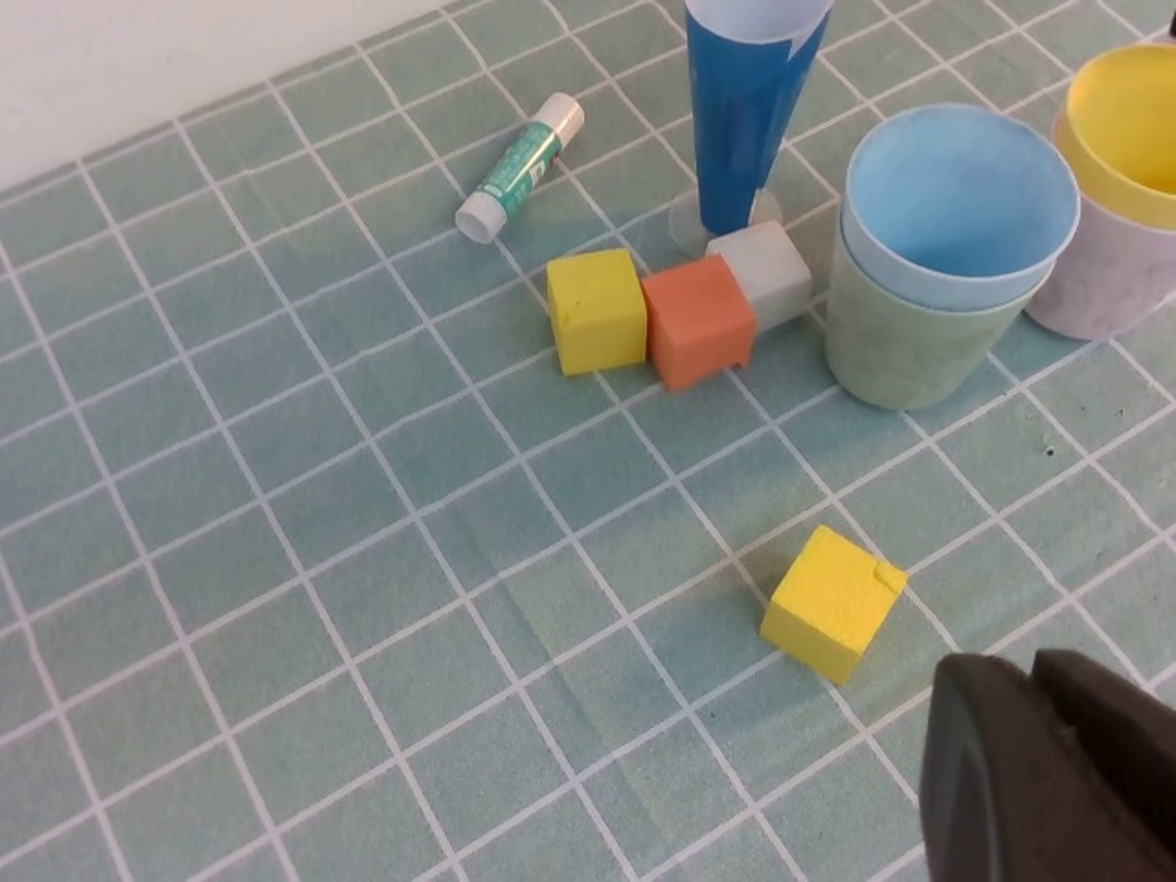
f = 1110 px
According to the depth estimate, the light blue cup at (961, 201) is 420 mm from the camera.
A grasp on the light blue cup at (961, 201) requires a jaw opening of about 76 mm.
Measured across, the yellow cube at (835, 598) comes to 35 mm.
